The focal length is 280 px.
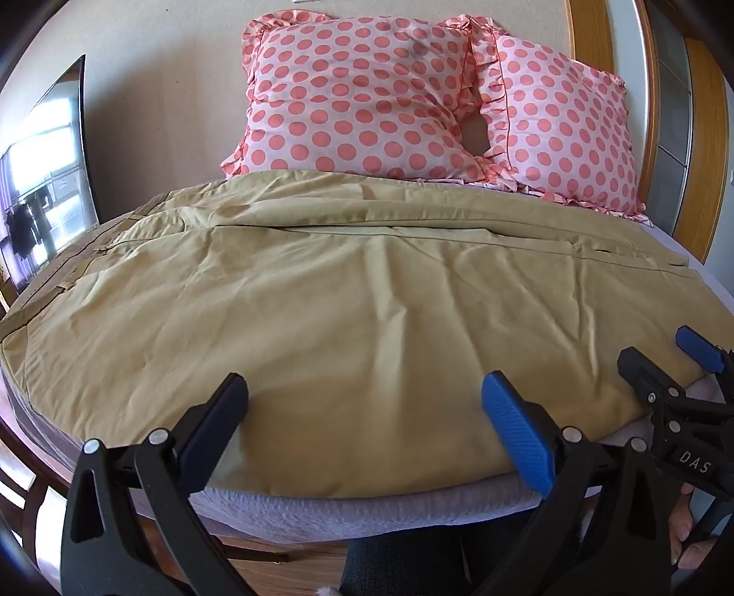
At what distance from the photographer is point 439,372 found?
0.392ft

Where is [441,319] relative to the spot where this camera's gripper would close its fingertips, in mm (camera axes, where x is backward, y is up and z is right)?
(-18, 24, 41)

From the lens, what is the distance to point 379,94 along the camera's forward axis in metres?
0.382

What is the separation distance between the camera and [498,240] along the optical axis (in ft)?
0.736

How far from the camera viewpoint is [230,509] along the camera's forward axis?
0.246ft

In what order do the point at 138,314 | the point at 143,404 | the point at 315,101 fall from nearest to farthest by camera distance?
the point at 143,404 < the point at 138,314 < the point at 315,101

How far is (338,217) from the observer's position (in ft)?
0.775

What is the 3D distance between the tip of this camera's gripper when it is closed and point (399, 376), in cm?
1.9

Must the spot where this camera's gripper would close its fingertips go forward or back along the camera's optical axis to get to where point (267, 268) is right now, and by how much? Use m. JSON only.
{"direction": "forward", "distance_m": 0.062}

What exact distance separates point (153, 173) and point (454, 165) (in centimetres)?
74.9

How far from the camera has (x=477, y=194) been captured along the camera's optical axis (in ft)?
0.955

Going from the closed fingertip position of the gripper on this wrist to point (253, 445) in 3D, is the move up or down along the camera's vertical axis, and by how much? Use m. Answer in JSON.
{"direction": "down", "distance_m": 0.021}

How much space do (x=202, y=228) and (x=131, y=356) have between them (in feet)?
0.518

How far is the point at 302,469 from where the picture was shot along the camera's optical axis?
0.084m

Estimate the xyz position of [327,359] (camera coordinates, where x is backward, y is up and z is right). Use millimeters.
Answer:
(-127, -27, -18)

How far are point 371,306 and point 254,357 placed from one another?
2.74 inches

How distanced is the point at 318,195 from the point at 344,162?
0.370ft

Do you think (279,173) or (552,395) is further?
(279,173)

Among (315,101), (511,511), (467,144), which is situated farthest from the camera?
(467,144)

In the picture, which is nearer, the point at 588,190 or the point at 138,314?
the point at 138,314

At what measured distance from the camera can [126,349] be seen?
0.119m

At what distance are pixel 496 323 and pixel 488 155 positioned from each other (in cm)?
46.4

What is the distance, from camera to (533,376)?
0.114 m

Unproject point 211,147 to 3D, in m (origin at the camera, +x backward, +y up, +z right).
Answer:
(-0.531, 0.369, -0.375)

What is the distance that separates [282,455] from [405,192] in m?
0.288

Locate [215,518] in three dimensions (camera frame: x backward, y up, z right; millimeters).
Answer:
(-78, -91, -63)

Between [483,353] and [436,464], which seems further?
[483,353]
